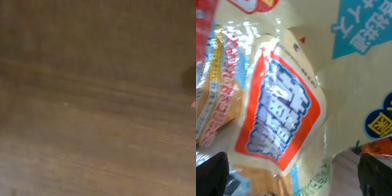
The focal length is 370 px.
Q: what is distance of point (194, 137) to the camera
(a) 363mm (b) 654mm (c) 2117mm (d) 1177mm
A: a
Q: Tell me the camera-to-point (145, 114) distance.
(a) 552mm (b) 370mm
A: b
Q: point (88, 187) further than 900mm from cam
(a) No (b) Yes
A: a
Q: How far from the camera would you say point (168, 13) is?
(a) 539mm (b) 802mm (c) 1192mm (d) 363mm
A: d
